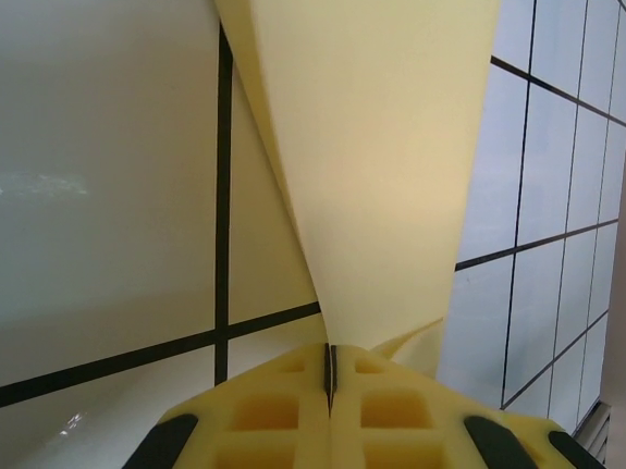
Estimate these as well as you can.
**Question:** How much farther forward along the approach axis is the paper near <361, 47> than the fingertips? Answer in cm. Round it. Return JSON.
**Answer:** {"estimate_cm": 7}

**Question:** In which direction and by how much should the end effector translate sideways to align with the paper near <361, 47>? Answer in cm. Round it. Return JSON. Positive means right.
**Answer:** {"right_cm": 1}

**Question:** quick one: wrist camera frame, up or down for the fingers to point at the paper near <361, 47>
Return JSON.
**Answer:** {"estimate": "up"}

